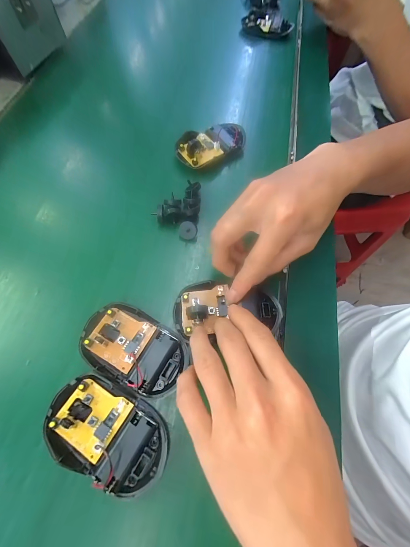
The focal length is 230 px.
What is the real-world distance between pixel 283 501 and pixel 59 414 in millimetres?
167

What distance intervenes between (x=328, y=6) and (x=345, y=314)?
1.650ft

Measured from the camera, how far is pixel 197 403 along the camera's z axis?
0.14 metres

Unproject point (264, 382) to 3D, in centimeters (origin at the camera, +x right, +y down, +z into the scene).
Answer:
(3.4, 6.3, 13.5)

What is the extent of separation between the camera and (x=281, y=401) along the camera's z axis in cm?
12.8

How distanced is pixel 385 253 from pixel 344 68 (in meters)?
0.87

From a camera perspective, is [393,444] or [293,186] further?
[393,444]

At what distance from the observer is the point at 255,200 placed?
0.18 meters

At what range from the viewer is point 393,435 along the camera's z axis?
0.22 meters

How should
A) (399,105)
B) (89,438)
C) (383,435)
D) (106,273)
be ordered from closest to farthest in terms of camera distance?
(89,438)
(383,435)
(399,105)
(106,273)

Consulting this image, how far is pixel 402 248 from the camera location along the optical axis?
117.5cm

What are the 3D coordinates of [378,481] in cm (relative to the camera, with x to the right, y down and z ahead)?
(17.5, 20.9, 23.4)

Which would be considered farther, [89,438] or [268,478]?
[89,438]

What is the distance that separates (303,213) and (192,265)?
119 mm

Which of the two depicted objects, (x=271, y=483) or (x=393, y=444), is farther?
(x=393, y=444)

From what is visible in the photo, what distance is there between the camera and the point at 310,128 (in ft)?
2.01

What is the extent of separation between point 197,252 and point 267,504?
0.645ft

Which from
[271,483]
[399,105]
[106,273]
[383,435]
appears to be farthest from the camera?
[106,273]

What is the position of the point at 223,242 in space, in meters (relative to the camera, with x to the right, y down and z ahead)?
(0.015, -0.025, 0.192)

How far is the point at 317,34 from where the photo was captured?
0.50 m

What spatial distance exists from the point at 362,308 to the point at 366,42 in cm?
46.8

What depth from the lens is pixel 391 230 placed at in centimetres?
72.4

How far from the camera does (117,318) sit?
0.21 metres
